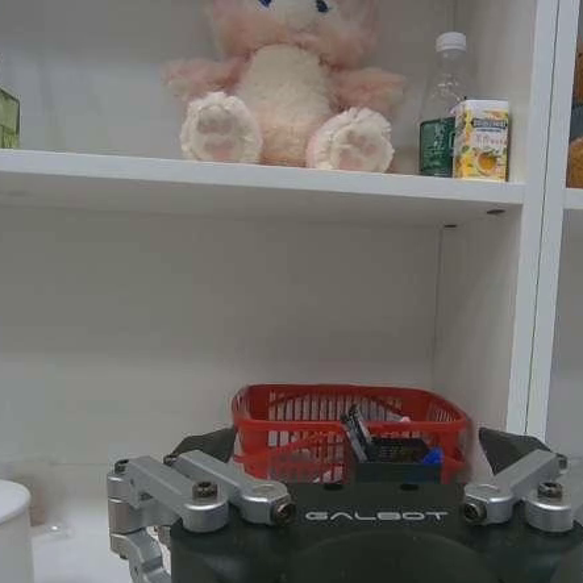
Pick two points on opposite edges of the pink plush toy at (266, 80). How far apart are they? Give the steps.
Real span ≈ 24.5 cm
Endpoints: (166, 75), (402, 87)
Span in pixels = √((402 - 166)² + (87 - 75)²) = 236 px
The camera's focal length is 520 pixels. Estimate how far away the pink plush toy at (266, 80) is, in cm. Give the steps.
Distance = focal length × real span / span in pixels = 520 × 24.5 / 236 = 54.0 cm
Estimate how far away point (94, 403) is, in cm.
66.4
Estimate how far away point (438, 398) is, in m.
0.632
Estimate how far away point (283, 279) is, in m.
0.672
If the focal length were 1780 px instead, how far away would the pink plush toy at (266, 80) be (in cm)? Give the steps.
Distance = focal length × real span / span in pixels = 1780 × 24.5 / 236 = 184.8 cm
